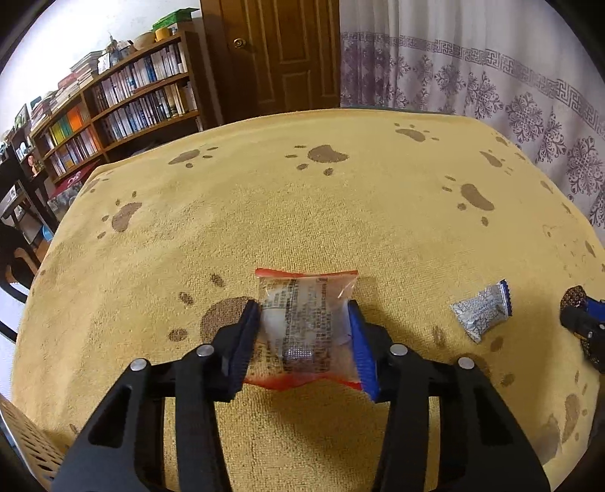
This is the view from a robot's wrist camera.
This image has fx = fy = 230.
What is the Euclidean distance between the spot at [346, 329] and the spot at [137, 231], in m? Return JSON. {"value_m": 0.189}
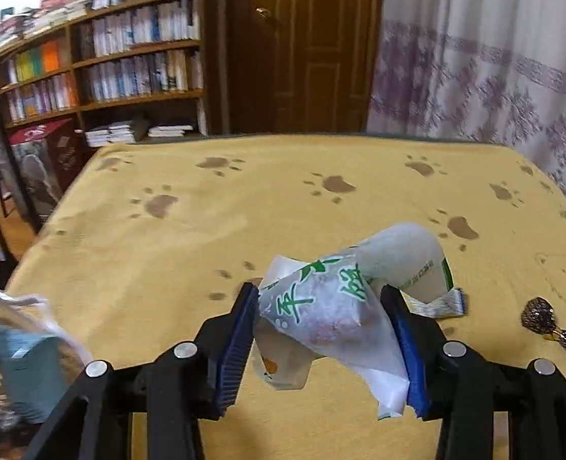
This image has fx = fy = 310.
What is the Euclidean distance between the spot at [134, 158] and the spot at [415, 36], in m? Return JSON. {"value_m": 1.186}
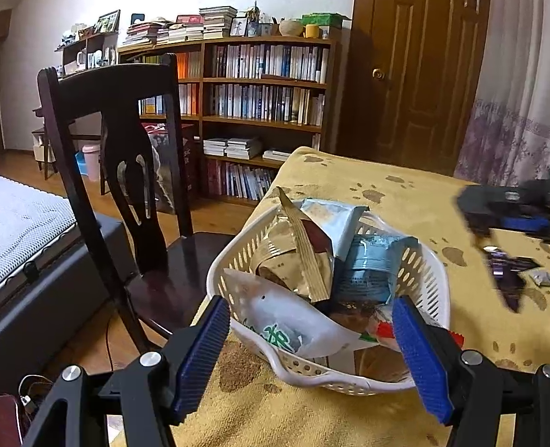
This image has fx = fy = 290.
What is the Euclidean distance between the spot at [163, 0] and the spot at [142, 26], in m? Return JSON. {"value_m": 0.331}
